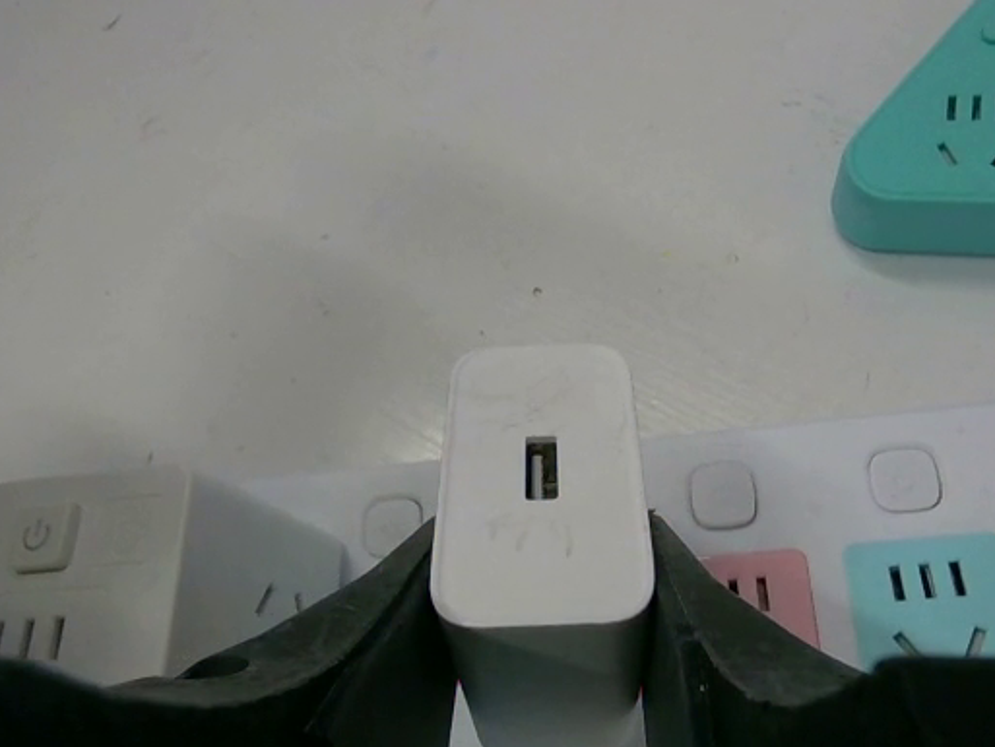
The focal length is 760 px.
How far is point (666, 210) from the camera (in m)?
0.255
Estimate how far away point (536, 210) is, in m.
0.266
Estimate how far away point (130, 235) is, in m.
0.301
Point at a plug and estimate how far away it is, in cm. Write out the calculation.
Location: (544, 553)
Endpoints: (433, 551), (650, 551)
Apparent size = 650 - 433 = 217 px
True size: about 3.1 cm
Depth = focal length * true size / apparent size = 760 * 3.1 / 217 = 10.9 cm
